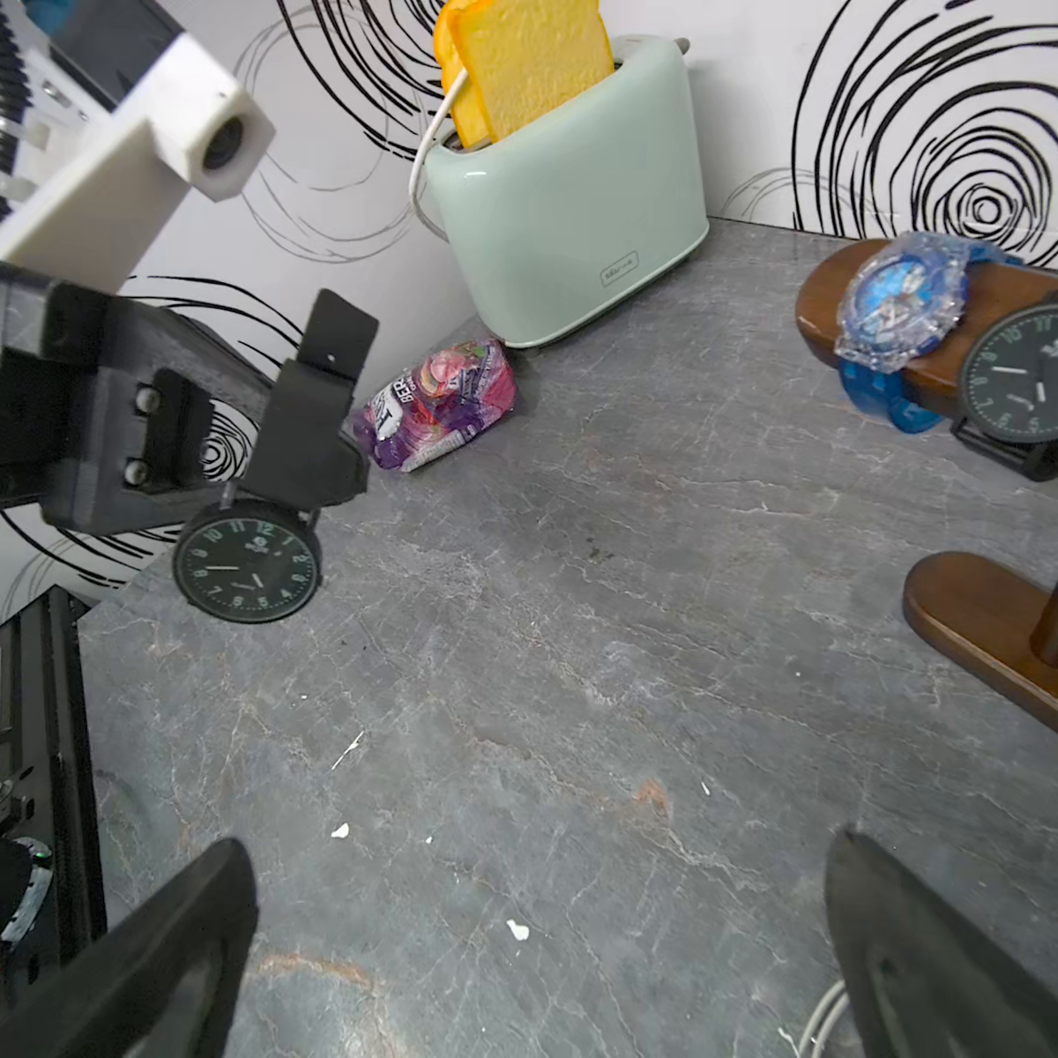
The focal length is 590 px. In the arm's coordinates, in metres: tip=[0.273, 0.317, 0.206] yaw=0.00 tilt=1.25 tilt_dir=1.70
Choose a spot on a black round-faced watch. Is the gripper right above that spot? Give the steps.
Black round-faced watch: pixel (246, 568)
Spot straight below the gripper: (723, 1025)
Offset right in the picture ≈ -0.096 m
Offset up in the picture ≈ 0.085 m
Picture right, in the arm's axes = (cos(yaw), sin(yaw)) = (cos(0.00), sin(0.00)) = (1.000, 0.000)
Picture up, in the arm's axes = (-sin(yaw), cos(yaw)) = (0.000, 1.000)
Move = offset right · picture right + offset up · picture up = -0.096 · (1.000, 0.000) + 0.085 · (0.000, 1.000) = (-0.096, 0.085) m
Target = tip + move = (0.273, 0.317) + (-0.096, 0.085) = (0.177, 0.402) m
Distance to move = √((-0.096)² + 0.085²) = 0.128 m
Lined up (within 0.02 m)? 0.128 ≥ 0.02, so no
